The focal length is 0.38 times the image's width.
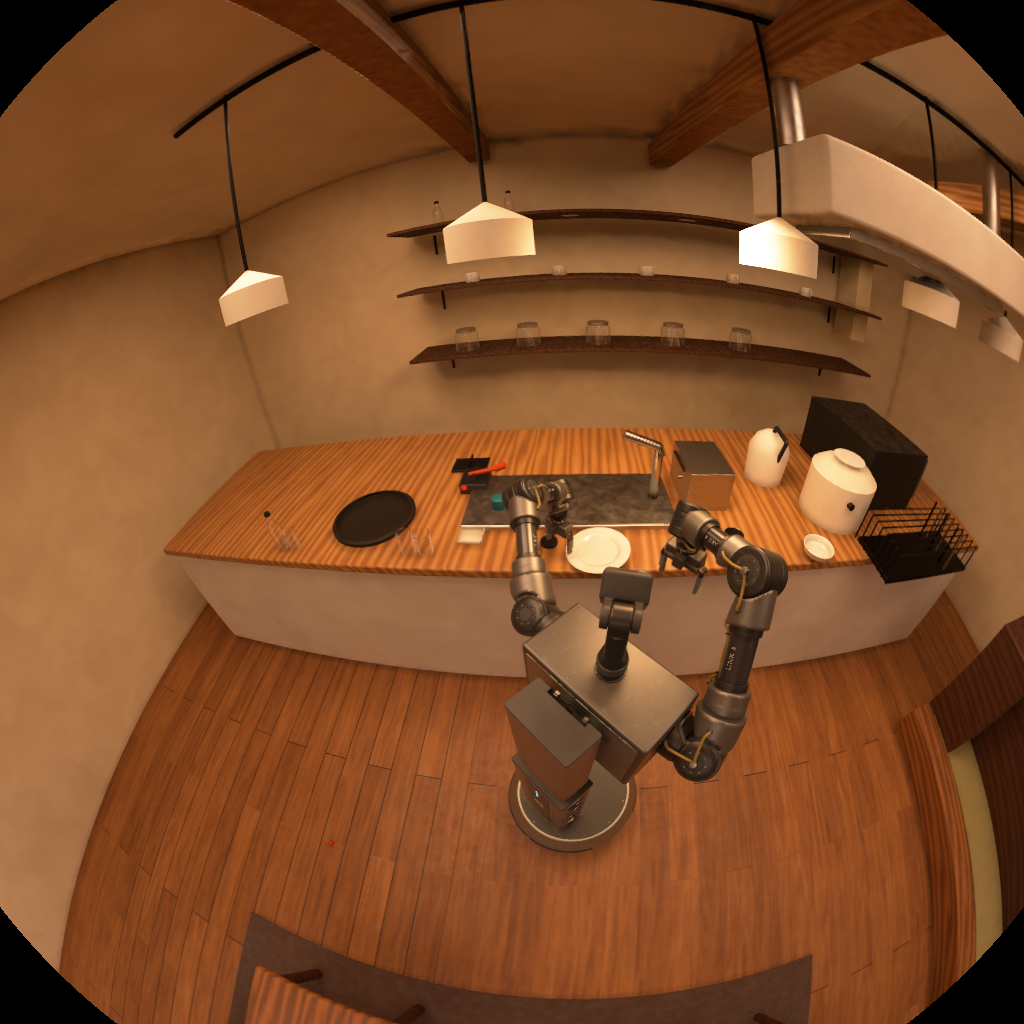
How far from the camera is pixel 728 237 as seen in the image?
6.968ft

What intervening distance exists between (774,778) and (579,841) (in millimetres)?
1090

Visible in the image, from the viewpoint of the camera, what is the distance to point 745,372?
277.1 cm

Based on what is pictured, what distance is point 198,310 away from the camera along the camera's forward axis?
235.4 centimetres

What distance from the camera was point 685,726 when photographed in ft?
2.09

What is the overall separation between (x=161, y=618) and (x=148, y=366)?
2006 mm

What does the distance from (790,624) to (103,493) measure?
14.434ft

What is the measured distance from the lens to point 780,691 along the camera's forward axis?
172.5 cm

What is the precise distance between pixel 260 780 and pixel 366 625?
121.5 cm

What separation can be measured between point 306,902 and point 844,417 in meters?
3.84

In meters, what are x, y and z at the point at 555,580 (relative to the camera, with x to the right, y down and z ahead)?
(0.175, 0.276, 1.549)

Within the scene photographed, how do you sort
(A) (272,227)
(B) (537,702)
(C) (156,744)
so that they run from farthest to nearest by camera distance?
(A) (272,227) > (C) (156,744) > (B) (537,702)

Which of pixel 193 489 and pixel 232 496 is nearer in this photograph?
pixel 232 496

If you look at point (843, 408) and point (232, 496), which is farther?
point (232, 496)

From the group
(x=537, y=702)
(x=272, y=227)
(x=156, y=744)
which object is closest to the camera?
(x=537, y=702)

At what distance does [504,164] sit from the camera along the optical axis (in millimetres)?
2028

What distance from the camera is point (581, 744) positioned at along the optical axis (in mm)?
611

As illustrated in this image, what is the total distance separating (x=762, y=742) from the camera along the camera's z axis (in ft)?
4.99

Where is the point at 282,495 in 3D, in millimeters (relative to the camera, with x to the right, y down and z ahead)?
(-1441, -104, 2158)

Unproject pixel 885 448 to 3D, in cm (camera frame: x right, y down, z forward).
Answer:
(192.4, -32.7, 133.3)

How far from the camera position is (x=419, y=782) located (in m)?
1.61

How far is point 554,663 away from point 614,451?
5.346ft

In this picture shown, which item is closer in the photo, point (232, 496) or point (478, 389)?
point (232, 496)
